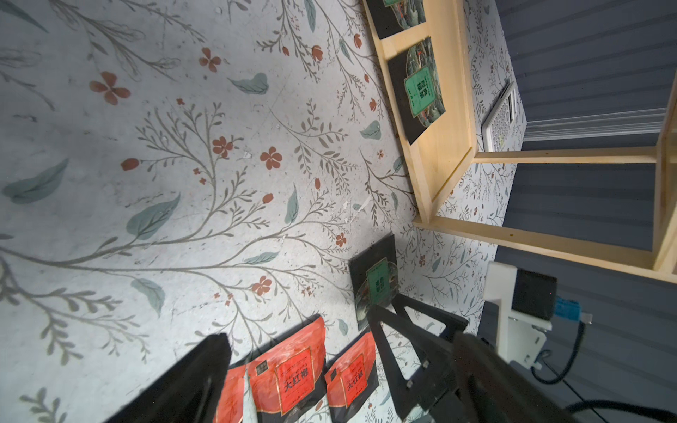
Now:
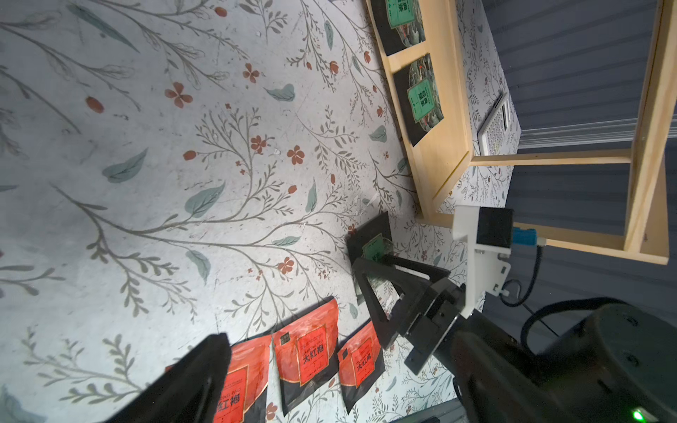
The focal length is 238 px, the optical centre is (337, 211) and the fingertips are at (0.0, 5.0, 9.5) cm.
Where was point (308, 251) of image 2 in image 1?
[289, 267]
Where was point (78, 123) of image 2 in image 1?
out of view
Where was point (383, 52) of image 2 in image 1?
[375, 35]
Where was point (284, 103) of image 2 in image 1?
[255, 97]
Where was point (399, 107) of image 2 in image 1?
[394, 100]
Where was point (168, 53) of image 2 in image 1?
[91, 33]
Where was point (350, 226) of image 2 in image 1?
[338, 236]
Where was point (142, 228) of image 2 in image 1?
[68, 258]
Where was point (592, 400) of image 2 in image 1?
out of view
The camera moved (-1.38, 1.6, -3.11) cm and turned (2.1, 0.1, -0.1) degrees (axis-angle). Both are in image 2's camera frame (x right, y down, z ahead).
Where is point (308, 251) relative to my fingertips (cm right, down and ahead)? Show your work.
In image 1: (289, 267)
Lens distortion: small
Corrected for the turn = (289, 267) rotated by (-2.1, -0.1, 0.1) degrees = (288, 276)
Parallax in y = 276 - 251 = 25 px
Pixels from centre = 276 - 211 = 65 px
Depth = (focal length · move down - pixels from centre · move ahead) / parallax = (238 · 1.6 - 65 · (-3.11)) / 25 = (380.8 - (-202.15)) / 25 = 582.95 / 25 = 23.3 cm
Right of the camera ≈ -2.8 cm
Down from the camera ≈ 3.7 cm
From the fingertips = (right, down, depth) - fingertips = (-2.8, 3.7, 23.3) - (0.0, 5.0, 9.5) = (-2.8, -1.3, 13.8) cm
Between the fingers? no
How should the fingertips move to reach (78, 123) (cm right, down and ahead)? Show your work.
In image 1: out of view, so can't triangulate
Depth ≈ 12.8 cm
Right of the camera ≈ -14.0 cm
Down from the camera ≈ -4.4 cm
From the fingertips = (right, down, depth) - fingertips = (-14.0, -4.4, 12.8) - (0.0, 5.0, 9.5) = (-14.0, -9.4, 3.3) cm
Between the fingers? no
